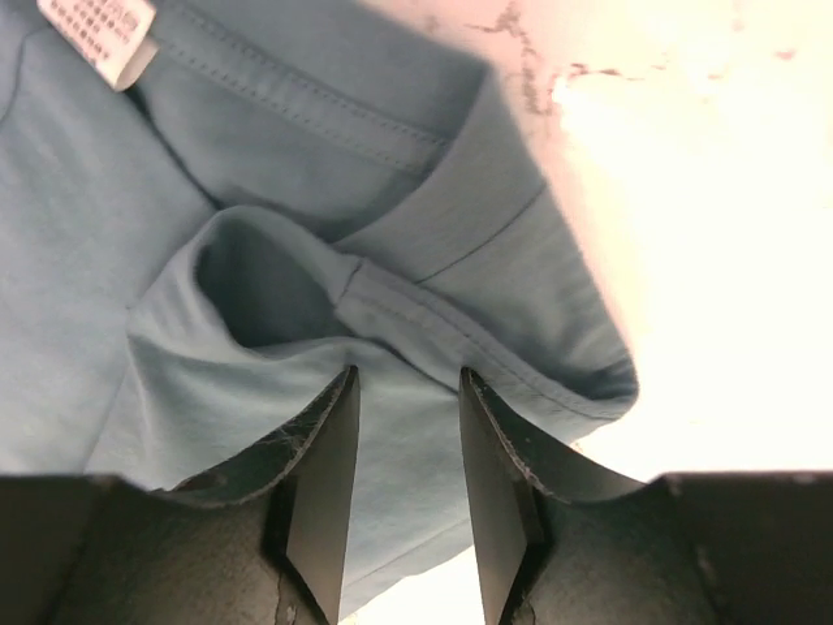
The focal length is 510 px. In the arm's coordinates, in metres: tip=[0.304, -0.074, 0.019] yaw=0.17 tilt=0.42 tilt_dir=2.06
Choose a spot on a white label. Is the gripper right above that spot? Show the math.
White label: at (106, 29)
Spot straight below the gripper: (407, 384)
Gap right in the image ≈ -0.069 m
Gap up in the image ≈ 0.092 m
Image right, in the arm's axes = (cos(yaw), sin(yaw)) = (cos(0.17), sin(0.17)) = (0.986, 0.169)
Image up, in the arm's axes = (-sin(yaw), cos(yaw)) = (-0.169, 0.986)
Move = gap right × image right + gap up × image up = -0.069 × (0.986, 0.169) + 0.092 × (-0.169, 0.986) = (-0.084, 0.079) m
New position = tip + move = (0.304, -0.074) + (-0.084, 0.079) = (0.220, 0.005) m
Distance to move = √((-0.084)² + 0.079²) = 0.115 m
Lined up (within 0.02 m)? 0.115 ≥ 0.02, so no
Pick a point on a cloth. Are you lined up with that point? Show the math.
Cloth: at (314, 195)
Spot straight below the gripper: (407, 384)
Gap right in the image ≈ -0.024 m
Gap up in the image ≈ 0.054 m
Image right, in the arm's axes = (cos(yaw), sin(yaw)) = (cos(0.17), sin(0.17)) = (0.986, 0.169)
Image up, in the arm's axes = (-sin(yaw), cos(yaw)) = (-0.169, 0.986)
Move = gap right × image right + gap up × image up = -0.024 × (0.986, 0.169) + 0.054 × (-0.169, 0.986) = (-0.033, 0.049) m
New position = tip + move = (0.304, -0.074) + (-0.033, 0.049) = (0.271, -0.025) m
Distance to move = √((-0.033)² + 0.049²) = 0.059 m
Lined up (within 0.02 m)? 0.059 ≥ 0.02, so no
